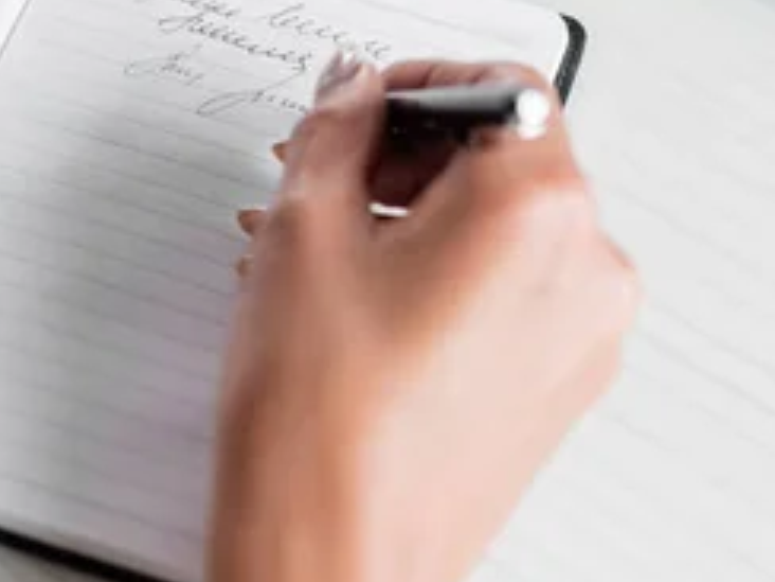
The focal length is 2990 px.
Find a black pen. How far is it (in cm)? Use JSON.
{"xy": [465, 112], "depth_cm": 77.6}
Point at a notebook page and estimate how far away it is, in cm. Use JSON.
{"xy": [115, 227], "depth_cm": 82.7}
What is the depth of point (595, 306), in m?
0.768
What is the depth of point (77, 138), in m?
0.840
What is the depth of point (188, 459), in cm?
78.8
